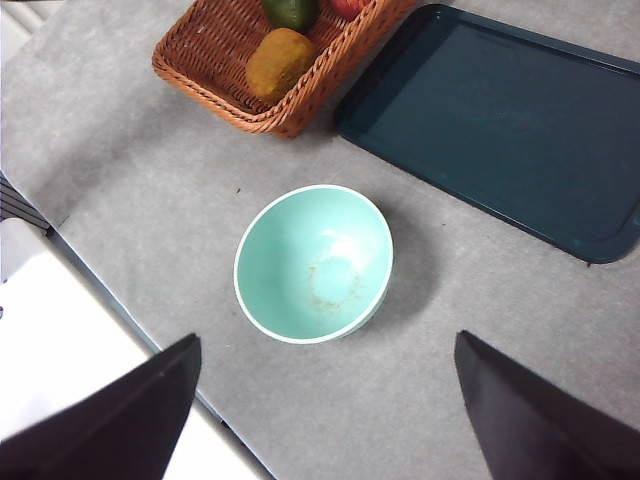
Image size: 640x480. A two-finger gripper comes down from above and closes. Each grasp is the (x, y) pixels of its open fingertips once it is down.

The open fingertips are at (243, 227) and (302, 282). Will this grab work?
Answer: Yes

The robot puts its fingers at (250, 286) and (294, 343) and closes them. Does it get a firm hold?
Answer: No

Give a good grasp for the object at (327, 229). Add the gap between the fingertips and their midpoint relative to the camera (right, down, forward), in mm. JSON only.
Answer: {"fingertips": [[327, 268], [391, 188]], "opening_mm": 78, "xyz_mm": [24, -8, 339]}

